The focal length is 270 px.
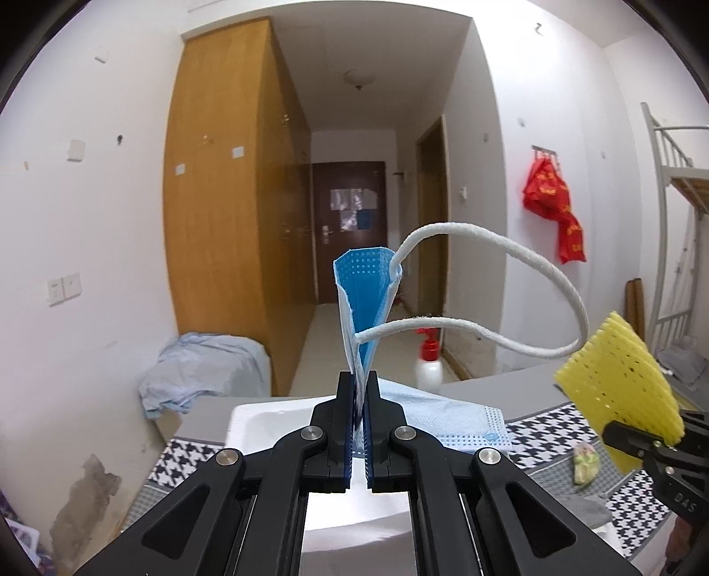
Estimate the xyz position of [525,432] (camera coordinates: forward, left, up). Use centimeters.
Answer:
(38.3, -30.0, -22.2)

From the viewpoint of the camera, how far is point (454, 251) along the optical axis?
6.333 feet

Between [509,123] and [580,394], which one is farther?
[509,123]

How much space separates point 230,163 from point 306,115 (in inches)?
88.49

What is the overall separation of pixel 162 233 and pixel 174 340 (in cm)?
61.4

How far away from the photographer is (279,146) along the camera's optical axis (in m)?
1.620

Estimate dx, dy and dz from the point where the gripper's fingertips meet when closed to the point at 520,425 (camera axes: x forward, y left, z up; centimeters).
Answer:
(27.4, -30.1, -18.0)

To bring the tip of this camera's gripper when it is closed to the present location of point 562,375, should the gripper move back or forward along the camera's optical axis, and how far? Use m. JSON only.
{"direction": "forward", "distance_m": 0.024}

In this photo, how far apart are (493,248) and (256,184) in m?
1.316

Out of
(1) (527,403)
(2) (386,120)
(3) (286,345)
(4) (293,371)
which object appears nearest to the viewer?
(1) (527,403)

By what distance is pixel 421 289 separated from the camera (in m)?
2.871

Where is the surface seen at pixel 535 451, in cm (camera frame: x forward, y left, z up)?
(33.3, -29.4, -23.6)

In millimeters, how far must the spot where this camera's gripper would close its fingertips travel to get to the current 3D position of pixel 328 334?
2763

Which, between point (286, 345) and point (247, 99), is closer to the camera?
point (247, 99)

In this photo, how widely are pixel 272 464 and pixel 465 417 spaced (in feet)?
0.362

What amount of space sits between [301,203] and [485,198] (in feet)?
6.308

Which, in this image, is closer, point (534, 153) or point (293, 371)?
point (534, 153)

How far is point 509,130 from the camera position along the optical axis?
41.57 inches

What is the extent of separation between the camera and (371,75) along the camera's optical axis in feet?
5.796

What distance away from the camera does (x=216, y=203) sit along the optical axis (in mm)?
1198

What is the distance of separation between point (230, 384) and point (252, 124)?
50.05 inches

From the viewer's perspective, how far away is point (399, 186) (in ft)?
11.393

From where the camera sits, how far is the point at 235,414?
0.246m

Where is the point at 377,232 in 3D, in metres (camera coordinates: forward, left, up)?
(3.751, -0.293, 1.068)

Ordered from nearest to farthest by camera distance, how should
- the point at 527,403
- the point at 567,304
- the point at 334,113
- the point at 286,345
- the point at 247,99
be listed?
the point at 527,403
the point at 247,99
the point at 567,304
the point at 286,345
the point at 334,113

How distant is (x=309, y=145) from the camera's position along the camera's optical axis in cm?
331.9

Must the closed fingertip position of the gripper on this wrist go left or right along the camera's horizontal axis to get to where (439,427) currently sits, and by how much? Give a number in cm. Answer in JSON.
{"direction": "right", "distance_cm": 4.4}
